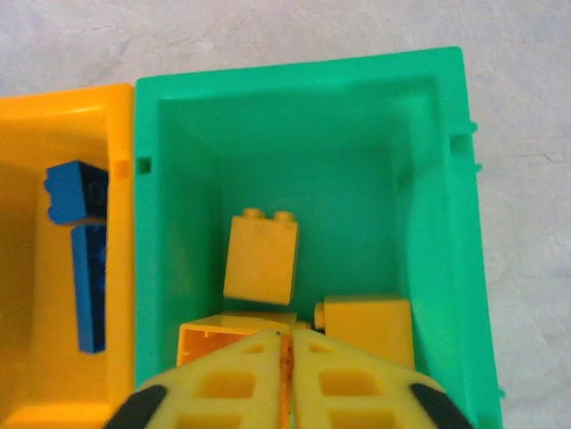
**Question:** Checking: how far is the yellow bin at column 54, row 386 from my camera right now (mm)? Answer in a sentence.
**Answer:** In this image, the depth of the yellow bin at column 54, row 386 is roughly 205 mm.

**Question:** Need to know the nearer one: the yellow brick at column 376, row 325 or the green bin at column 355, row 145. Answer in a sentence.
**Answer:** Depth-wise, of the yellow brick at column 376, row 325 and the green bin at column 355, row 145, the nearer is the yellow brick.

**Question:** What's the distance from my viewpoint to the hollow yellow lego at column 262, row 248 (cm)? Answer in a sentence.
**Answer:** The camera is separated from the hollow yellow lego at column 262, row 248 by 16.4 cm.

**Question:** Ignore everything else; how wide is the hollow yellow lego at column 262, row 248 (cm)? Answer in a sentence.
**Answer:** The physical width of the hollow yellow lego at column 262, row 248 comes out to 3.1 cm.

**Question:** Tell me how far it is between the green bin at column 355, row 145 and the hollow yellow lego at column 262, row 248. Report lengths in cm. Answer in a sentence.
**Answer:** Measured point to point, the green bin at column 355, row 145 and the hollow yellow lego at column 262, row 248 are 7.8 cm apart.

